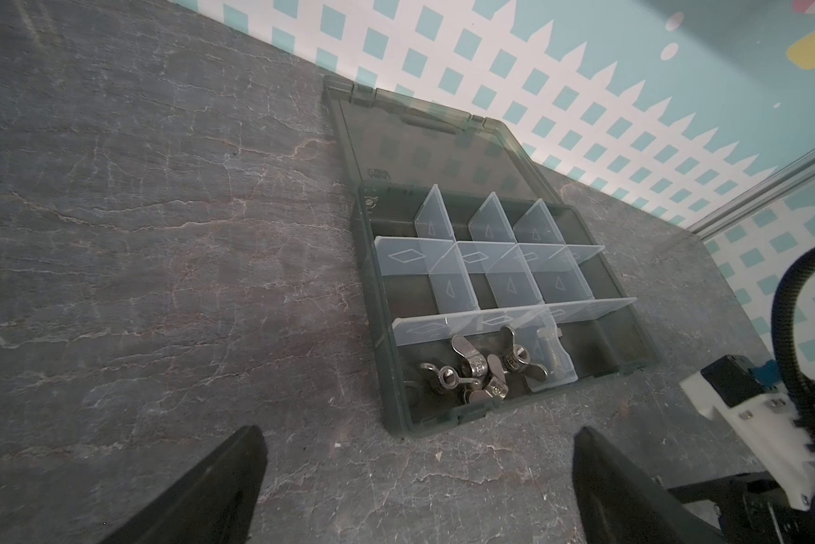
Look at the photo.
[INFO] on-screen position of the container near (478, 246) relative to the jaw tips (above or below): Above
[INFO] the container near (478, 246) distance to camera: 11.3 inches
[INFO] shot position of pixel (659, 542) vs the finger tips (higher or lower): Lower
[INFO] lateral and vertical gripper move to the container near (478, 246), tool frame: Right 2.4 inches, down 0.9 inches
